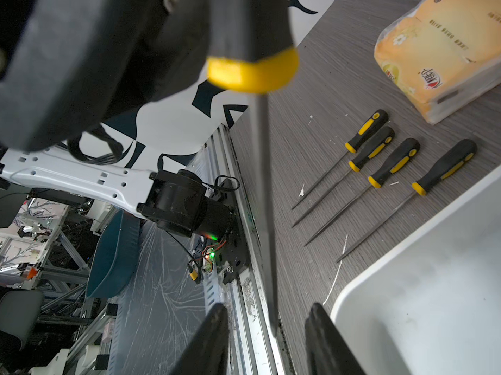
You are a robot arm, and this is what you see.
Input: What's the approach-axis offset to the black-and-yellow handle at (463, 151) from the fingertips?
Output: About 5 inches.
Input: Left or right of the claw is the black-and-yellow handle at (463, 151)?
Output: Right.
